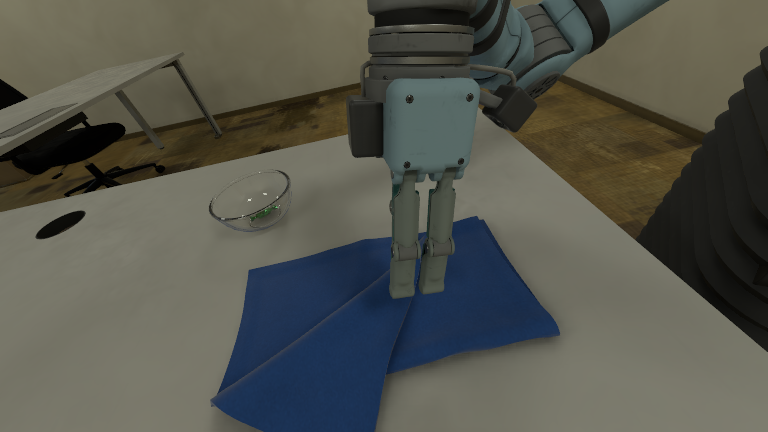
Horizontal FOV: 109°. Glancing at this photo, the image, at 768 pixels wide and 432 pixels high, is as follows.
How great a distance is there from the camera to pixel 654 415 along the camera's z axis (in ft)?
0.673

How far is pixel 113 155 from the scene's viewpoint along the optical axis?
2939 millimetres

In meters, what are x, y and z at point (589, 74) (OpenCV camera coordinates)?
(1.640, -1.130, 2.199)

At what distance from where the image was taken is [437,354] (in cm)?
24.8

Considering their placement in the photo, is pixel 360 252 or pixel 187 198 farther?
pixel 187 198

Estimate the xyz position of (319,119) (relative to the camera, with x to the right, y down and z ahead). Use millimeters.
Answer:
(-646, -967, 2761)

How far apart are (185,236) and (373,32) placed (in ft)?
1.519

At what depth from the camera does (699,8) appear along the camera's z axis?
1449 millimetres

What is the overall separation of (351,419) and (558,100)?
2.713 meters

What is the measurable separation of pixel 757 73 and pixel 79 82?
333.2 centimetres

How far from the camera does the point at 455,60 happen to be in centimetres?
15.2

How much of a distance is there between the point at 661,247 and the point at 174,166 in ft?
10.339

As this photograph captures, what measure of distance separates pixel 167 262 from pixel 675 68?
100.05 inches

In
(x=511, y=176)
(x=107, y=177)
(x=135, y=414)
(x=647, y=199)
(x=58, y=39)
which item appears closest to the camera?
(x=135, y=414)

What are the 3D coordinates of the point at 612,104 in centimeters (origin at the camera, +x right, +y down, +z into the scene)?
(169.9, -82.9, 204.8)

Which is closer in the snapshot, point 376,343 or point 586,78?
point 376,343

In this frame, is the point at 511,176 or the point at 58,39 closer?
the point at 511,176

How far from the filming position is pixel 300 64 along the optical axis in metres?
3.044

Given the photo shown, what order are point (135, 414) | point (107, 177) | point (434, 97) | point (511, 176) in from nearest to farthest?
1. point (434, 97)
2. point (135, 414)
3. point (511, 176)
4. point (107, 177)

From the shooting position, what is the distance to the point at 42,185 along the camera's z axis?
2.644 meters

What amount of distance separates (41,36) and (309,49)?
242.5 cm

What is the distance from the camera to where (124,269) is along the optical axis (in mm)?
421

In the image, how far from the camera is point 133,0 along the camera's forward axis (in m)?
2.508
